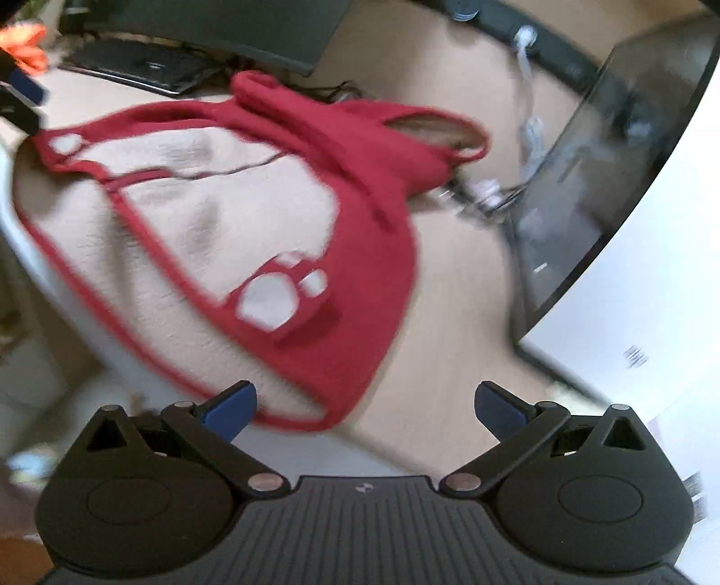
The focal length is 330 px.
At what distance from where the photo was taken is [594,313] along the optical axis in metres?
0.236

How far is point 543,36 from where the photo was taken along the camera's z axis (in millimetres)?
389

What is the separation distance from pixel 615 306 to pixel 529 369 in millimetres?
107

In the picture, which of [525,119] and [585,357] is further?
[525,119]

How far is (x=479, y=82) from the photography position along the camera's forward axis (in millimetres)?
485

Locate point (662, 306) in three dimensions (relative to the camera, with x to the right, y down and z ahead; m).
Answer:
(0.243, 0.004, 0.204)

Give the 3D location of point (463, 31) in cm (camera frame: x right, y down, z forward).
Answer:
(16.2, -47.6, 43.9)

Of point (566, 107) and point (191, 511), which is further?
point (566, 107)

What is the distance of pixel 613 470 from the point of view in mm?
49

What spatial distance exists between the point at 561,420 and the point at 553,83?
60.8cm

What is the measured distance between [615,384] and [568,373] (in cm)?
5.5

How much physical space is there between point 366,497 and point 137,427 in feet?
0.208

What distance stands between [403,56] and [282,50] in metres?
0.230

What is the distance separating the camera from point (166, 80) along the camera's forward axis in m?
0.363

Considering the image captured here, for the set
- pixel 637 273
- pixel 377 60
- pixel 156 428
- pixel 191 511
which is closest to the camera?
pixel 191 511

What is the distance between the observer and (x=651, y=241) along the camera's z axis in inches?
7.42

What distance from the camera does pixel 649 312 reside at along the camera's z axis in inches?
8.32

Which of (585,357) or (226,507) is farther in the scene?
(585,357)

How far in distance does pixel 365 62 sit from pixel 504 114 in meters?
0.270

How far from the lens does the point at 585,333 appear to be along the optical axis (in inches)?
9.78

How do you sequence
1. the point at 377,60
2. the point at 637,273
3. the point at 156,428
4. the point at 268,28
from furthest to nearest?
the point at 377,60 → the point at 268,28 → the point at 637,273 → the point at 156,428

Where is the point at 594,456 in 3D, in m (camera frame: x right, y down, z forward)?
(0.048, 0.033, 0.056)

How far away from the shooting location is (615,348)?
0.241 metres
